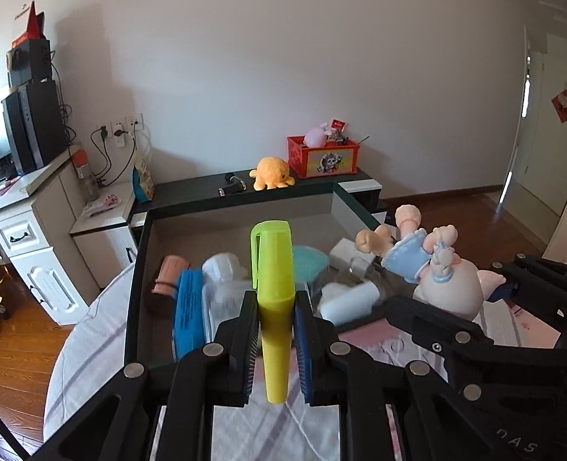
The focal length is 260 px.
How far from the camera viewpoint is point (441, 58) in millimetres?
1299

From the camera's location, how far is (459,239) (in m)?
1.55

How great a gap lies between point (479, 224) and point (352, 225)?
2.07 metres

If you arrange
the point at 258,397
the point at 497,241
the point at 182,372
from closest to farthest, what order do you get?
the point at 182,372, the point at 258,397, the point at 497,241

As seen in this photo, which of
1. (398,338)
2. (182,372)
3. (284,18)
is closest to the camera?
(182,372)

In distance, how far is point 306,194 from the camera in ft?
1.27

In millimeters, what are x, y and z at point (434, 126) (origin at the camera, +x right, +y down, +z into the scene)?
(1126, -769, 1592)

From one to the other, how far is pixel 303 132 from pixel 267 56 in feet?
1.52

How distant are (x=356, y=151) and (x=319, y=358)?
52.27 inches

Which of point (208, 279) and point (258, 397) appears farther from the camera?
point (208, 279)

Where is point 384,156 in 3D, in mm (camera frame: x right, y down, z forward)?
(680, -492, 1609)

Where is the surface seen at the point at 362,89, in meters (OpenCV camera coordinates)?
(0.463, -0.815, 1.307)

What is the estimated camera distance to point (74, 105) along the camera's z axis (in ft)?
2.81

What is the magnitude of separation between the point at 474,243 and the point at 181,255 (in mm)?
1938

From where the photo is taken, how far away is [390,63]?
4.114ft

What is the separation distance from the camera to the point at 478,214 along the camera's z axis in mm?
1863

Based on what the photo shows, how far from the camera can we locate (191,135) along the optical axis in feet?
3.85

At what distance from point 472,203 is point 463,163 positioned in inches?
16.24

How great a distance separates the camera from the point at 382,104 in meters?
1.39

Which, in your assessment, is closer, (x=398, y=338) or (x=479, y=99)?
(x=398, y=338)

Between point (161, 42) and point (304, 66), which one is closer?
point (161, 42)

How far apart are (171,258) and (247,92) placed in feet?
3.73

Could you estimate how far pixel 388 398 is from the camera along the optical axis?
2.54 inches
